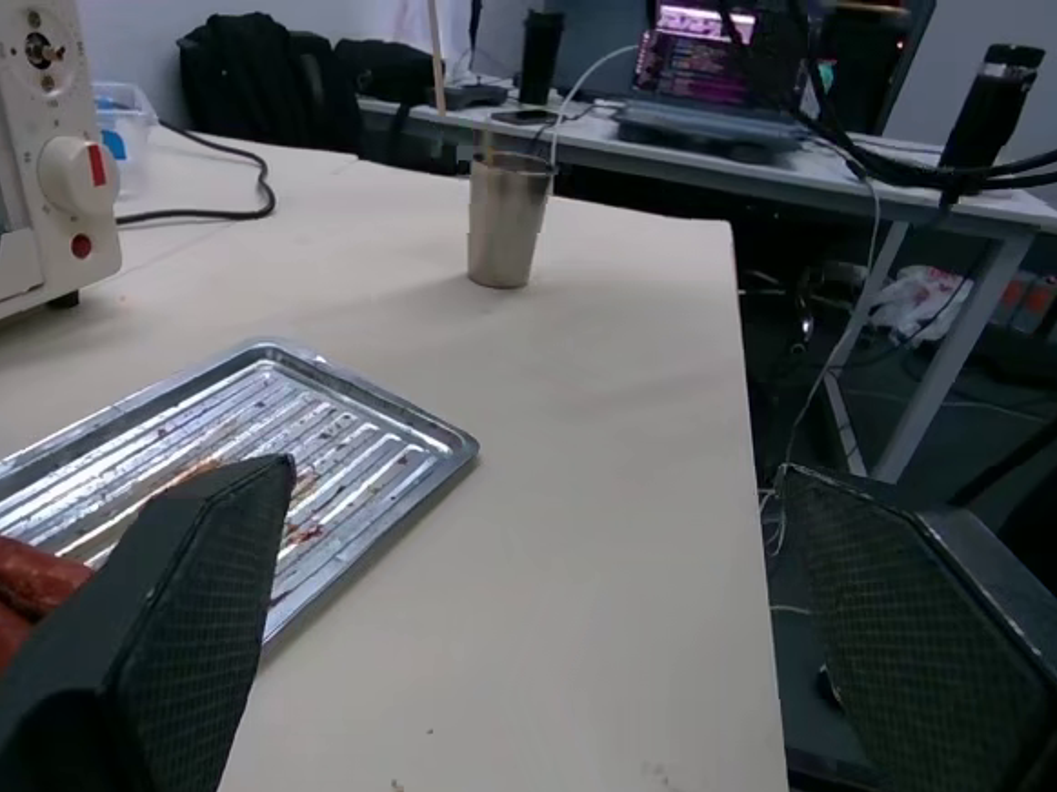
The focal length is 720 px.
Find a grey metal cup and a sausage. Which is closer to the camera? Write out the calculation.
Grey metal cup: at (510, 181), depth ≈ 49.6 cm
Sausage: at (28, 578), depth ≈ 22.3 cm
Depths: 22.3 < 49.6
Answer: sausage
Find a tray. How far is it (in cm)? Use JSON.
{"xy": [372, 454], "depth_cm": 32.6}
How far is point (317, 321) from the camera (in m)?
0.443
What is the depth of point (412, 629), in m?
0.250
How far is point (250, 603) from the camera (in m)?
0.085
